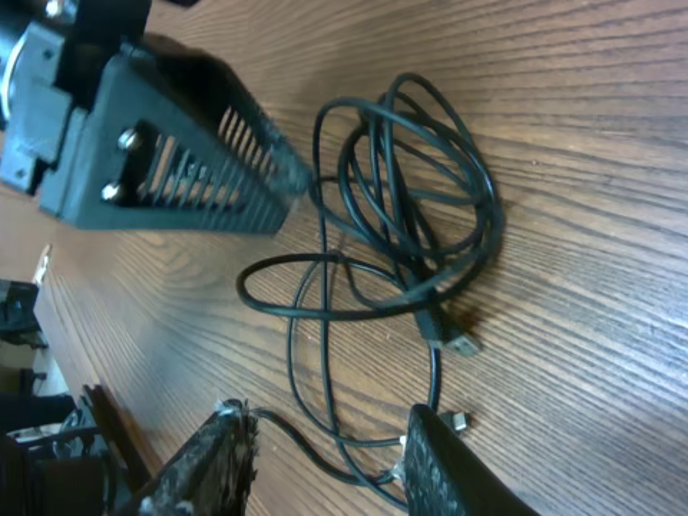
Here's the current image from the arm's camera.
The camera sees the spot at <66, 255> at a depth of seventy-seven centimetres.
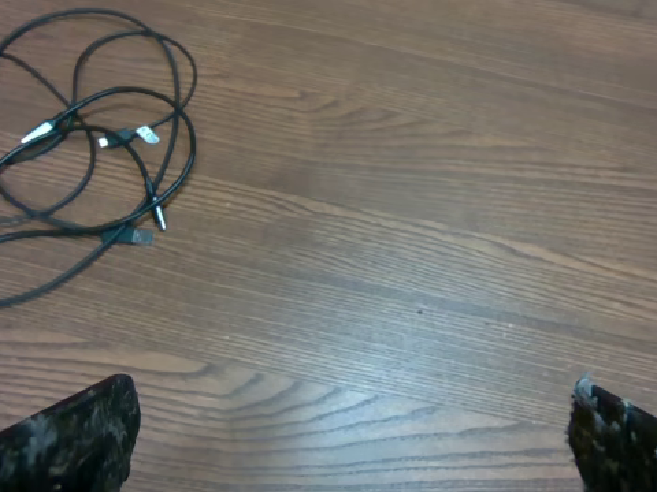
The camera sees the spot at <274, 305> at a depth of thirty-seven centimetres.
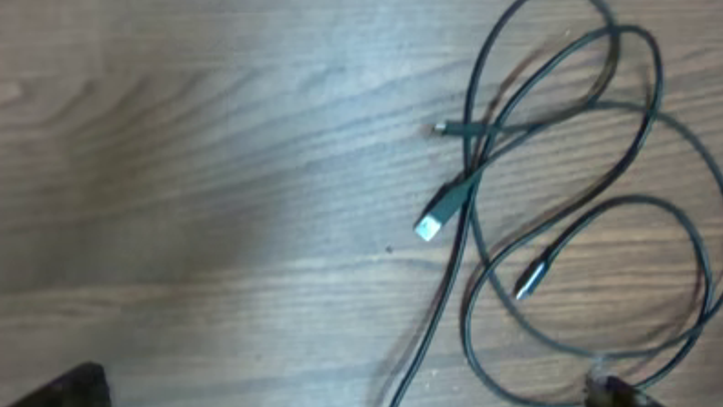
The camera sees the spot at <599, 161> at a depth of forty centimetres.
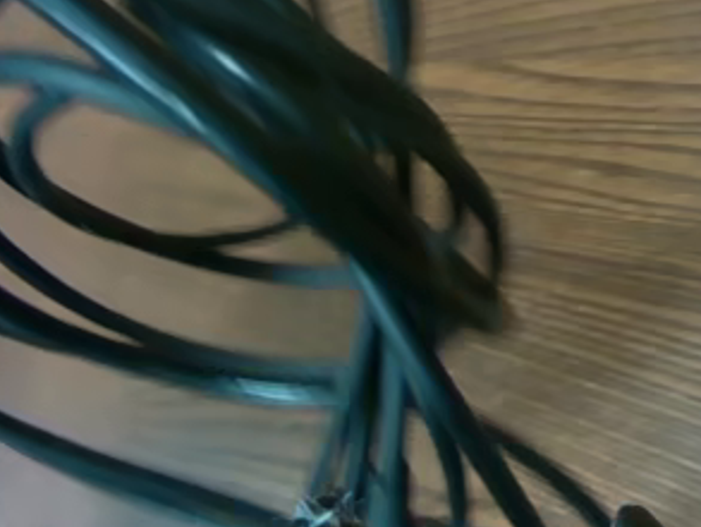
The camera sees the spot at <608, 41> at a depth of twenty-seven centimetres.
